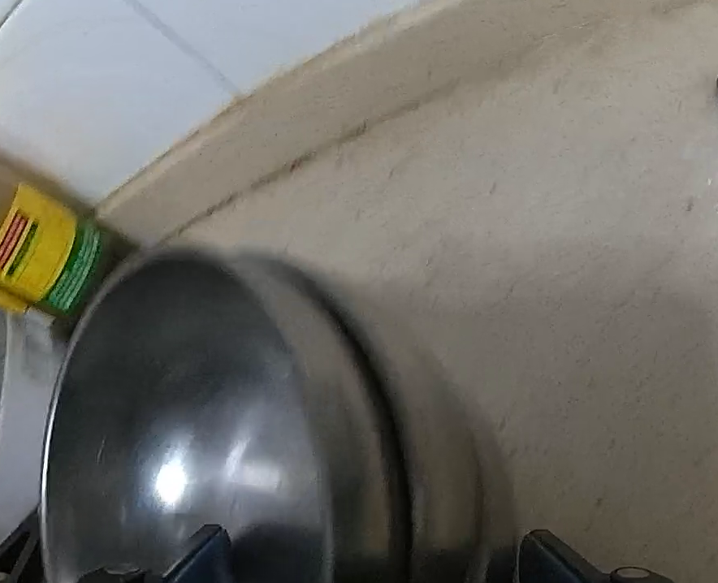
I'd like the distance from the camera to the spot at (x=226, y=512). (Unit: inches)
5.9 inches
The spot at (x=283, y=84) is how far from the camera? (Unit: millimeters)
282 millimeters
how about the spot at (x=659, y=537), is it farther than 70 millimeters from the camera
yes
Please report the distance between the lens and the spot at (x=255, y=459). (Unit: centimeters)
15.0 centimeters
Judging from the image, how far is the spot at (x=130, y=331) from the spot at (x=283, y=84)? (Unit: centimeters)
18.0 centimeters
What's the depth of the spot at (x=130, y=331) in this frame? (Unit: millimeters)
141 millimeters
